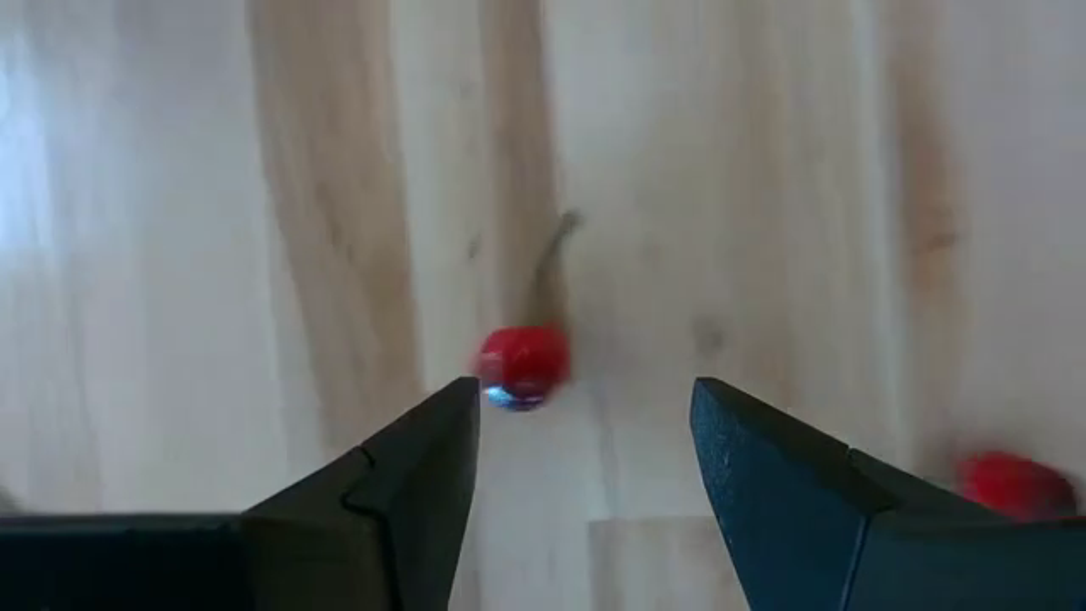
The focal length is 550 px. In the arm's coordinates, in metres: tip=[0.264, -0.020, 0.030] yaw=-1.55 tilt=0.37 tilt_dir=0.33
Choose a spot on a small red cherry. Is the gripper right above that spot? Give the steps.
Small red cherry: at (521, 360)
Where the gripper would land: (603, 379)
Offset right in the image ~ -0.022 m
Offset up in the image ~ 0.005 m
Image right, in the arm's axes = (cos(yaw), sin(yaw)) = (cos(-1.55), sin(-1.55)) = (0.021, -1.000)
Image up, in the arm's axes = (-sin(yaw), cos(yaw)) = (1.000, 0.021)
Move = offset right * image right + offset up * image up = -0.022 * (0.021, -1.000) + 0.005 * (1.000, 0.021) = (0.005, 0.022) m
Target = tip + move = (0.264, -0.020) + (0.005, 0.022) = (0.269, 0.002) m
Length of the move = sqrt(0.005**2 + 0.022**2) = 0.023 m
Lined up (within 0.02 m)? 0.023 >= 0.02, so no
